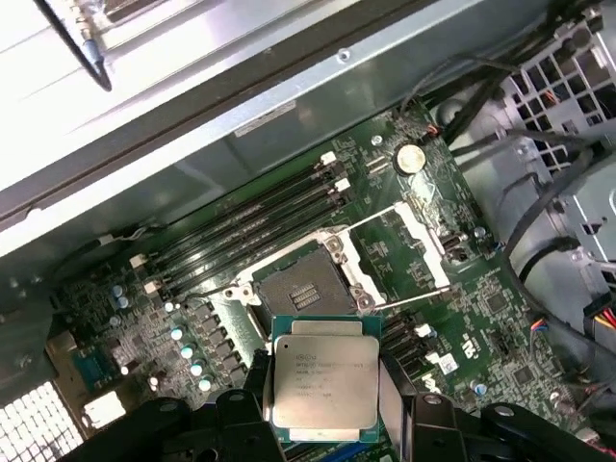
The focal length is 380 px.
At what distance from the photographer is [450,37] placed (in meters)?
0.18

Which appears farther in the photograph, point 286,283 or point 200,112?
point 286,283

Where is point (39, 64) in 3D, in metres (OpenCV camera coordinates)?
(-0.211, -0.138, 0.299)

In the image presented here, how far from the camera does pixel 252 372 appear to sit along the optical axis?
0.452ft

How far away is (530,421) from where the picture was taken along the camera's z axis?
9.8 cm

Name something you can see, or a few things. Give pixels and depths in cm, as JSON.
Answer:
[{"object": "green motherboard", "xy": [500, 308], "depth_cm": 28.0}, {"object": "cpu", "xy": [323, 379], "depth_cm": 15.2}, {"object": "bare socket", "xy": [294, 289], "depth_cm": 27.5}]

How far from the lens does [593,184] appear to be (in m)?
0.20

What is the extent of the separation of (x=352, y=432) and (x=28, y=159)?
312 mm

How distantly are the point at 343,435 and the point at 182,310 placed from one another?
16.4 centimetres

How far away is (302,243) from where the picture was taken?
0.28m

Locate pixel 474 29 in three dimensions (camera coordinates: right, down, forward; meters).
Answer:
(0.084, -0.105, 0.190)

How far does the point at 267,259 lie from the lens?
0.28 meters

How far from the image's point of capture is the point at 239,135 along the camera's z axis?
171 millimetres

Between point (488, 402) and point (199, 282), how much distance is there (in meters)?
0.23

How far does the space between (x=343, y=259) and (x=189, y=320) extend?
0.12 meters

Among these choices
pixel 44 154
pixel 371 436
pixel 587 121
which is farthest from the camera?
pixel 44 154

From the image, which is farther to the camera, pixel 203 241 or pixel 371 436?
pixel 203 241

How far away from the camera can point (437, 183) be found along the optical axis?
0.914ft
